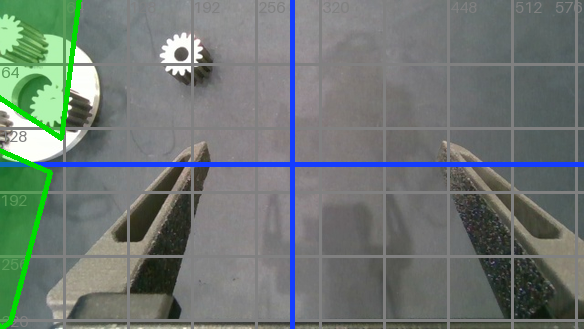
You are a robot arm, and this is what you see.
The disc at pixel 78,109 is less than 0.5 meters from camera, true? yep
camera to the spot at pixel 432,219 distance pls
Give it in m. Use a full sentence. The distance from the camera to the spot at pixel 432,219 comes out to 0.261 meters.
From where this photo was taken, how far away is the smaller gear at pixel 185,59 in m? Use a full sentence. The smaller gear at pixel 185,59 appears at a camera distance of 0.289 meters.
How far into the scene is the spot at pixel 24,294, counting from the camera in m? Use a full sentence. The spot at pixel 24,294 has a depth from the camera of 0.290 meters.
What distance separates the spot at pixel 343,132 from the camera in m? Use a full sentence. The camera depth at the spot at pixel 343,132 is 0.278 meters.
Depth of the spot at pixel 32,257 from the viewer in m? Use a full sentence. The spot at pixel 32,257 is at a depth of 0.294 meters.
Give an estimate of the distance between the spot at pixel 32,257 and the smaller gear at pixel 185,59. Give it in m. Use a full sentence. A string stretched from the spot at pixel 32,257 to the smaller gear at pixel 185,59 would measure 0.250 meters.
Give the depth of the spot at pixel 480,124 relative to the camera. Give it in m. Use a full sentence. The depth of the spot at pixel 480,124 is 0.267 meters.
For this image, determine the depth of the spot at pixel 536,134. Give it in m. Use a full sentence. The spot at pixel 536,134 lies at roughly 0.261 meters from the camera.
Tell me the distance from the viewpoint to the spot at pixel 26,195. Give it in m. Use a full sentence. The spot at pixel 26,195 is at a depth of 0.304 meters.
